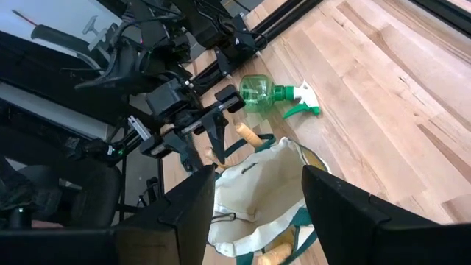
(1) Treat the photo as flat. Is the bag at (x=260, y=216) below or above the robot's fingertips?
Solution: below
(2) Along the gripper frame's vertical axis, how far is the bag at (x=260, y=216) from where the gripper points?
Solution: down 263mm
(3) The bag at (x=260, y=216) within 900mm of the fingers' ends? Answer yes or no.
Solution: yes
